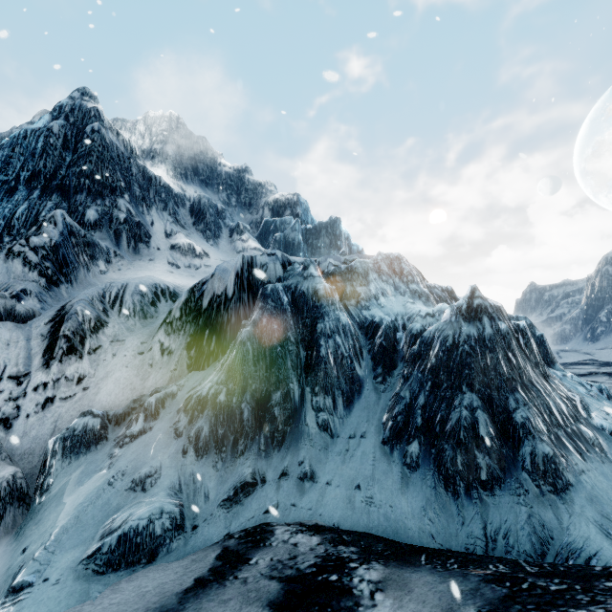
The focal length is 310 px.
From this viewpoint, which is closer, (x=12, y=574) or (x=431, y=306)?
(x=12, y=574)

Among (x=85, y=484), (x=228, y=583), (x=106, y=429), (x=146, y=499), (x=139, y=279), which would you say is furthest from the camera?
(x=139, y=279)

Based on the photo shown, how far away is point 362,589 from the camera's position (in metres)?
2.31

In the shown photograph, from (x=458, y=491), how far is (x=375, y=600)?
78.8 inches

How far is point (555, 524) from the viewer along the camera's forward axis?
3168 mm

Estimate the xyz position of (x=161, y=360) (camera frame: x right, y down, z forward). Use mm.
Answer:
(-3273, 1221, 6914)

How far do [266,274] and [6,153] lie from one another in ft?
58.1

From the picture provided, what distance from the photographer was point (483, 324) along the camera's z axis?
16.3 feet

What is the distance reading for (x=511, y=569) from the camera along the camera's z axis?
87.6 inches

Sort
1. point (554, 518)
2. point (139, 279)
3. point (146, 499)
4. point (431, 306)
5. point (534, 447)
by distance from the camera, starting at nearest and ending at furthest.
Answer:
point (554, 518)
point (534, 447)
point (146, 499)
point (431, 306)
point (139, 279)

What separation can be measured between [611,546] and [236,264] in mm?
7066

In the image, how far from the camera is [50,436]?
5.39 meters

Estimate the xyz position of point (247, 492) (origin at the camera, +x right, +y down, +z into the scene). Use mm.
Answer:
(-814, 2587, 4234)

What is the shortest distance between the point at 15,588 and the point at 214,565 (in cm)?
202

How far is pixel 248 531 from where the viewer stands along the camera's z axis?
12.0 ft

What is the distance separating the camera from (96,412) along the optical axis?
5.59 meters

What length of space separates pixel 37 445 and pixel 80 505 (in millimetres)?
2040

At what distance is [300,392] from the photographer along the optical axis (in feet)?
17.8

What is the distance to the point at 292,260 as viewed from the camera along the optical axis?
8.51 meters

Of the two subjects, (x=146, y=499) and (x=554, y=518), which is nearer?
(x=554, y=518)

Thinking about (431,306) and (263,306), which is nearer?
(263,306)

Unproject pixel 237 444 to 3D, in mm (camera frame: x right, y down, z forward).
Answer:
(-1087, 2196, 4863)

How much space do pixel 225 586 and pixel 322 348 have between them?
143 inches
